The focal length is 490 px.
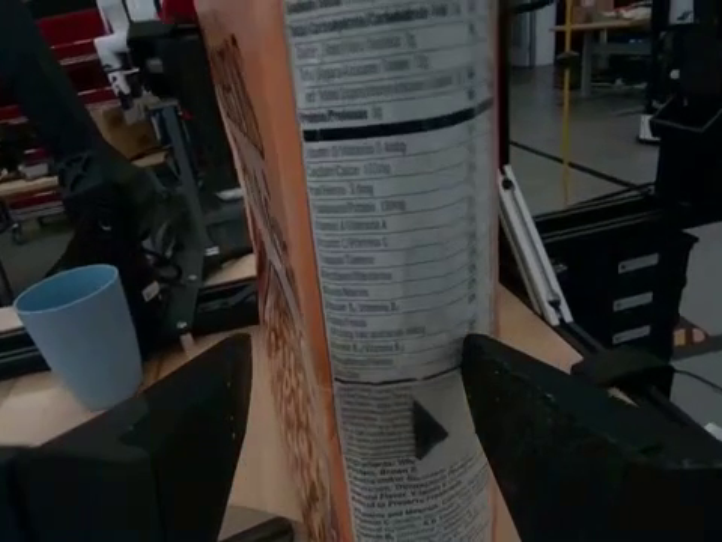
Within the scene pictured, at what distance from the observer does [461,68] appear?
92 millimetres

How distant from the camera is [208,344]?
45.3 cm

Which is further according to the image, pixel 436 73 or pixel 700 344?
pixel 700 344

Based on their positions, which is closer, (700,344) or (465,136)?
(465,136)

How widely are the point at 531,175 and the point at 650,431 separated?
348.5 cm

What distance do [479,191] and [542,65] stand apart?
6.113m

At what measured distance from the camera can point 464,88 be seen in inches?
3.70

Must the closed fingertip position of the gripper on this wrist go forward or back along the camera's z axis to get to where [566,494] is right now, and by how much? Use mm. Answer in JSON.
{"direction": "back", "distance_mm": 36}

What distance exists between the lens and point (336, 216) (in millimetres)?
98

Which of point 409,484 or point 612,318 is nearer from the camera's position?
point 409,484

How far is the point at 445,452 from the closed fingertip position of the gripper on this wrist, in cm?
3.0

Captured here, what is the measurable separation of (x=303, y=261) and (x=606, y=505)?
68 mm

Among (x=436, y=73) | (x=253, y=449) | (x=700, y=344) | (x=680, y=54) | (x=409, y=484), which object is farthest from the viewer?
(x=700, y=344)

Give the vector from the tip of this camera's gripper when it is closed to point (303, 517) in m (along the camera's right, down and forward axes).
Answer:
(-0.034, 0.118, 0.160)

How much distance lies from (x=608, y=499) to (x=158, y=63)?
13.15 inches

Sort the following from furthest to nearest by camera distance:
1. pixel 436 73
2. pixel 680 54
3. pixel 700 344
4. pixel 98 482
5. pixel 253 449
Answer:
pixel 700 344 → pixel 680 54 → pixel 253 449 → pixel 436 73 → pixel 98 482

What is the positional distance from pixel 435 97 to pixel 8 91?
423 millimetres

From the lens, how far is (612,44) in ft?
15.314

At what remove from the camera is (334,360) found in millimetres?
110

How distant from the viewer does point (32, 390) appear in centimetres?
41.9

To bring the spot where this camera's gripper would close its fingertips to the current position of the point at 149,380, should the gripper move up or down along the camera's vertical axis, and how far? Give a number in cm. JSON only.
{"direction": "down", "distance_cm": 7.6}

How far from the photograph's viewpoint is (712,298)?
1866 millimetres

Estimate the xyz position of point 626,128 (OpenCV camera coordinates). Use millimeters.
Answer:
(2077, -1119, 3995)

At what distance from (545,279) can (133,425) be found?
41.7cm

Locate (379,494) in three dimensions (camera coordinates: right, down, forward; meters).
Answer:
(0.004, 0.054, 0.118)

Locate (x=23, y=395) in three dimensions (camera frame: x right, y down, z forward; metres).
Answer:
(-0.308, 0.113, 0.416)

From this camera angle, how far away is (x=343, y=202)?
0.318 ft
